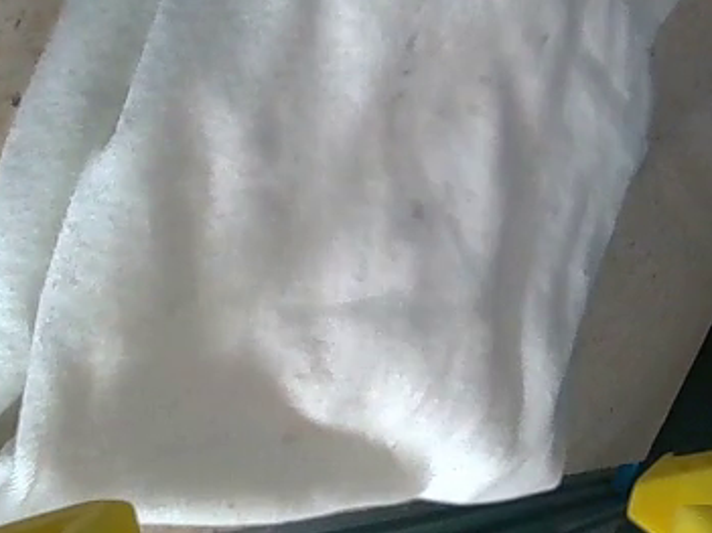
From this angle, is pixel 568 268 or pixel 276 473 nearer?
pixel 276 473

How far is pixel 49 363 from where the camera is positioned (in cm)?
14.7

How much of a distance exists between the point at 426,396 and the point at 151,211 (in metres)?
0.116

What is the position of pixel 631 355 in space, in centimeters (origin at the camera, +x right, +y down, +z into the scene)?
(19.8, 6.4, 56.0)

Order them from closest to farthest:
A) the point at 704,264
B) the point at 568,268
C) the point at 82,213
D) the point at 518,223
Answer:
the point at 82,213 < the point at 518,223 < the point at 568,268 < the point at 704,264

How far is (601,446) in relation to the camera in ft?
1.969

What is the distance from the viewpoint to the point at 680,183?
0.481 metres

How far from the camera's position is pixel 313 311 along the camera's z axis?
19.6 centimetres

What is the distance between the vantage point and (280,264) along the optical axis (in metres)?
0.182

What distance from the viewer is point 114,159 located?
147 mm

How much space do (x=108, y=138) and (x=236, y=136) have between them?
0.025 meters

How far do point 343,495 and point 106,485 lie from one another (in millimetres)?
94

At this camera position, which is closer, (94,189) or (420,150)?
(94,189)

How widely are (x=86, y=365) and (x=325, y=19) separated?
84 mm

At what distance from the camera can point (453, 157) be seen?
0.677 feet

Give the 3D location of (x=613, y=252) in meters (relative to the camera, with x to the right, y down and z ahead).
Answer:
(0.143, -0.008, 0.433)

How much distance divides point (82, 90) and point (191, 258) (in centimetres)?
3.9

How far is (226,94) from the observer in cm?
15.6

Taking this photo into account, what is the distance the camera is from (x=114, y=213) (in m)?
0.149

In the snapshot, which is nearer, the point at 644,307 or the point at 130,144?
the point at 130,144

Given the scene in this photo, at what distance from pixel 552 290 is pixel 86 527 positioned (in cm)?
20.9

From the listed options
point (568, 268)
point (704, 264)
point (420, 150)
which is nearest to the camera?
point (420, 150)

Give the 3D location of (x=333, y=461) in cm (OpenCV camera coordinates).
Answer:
(-0.6, 5.7, 23.3)
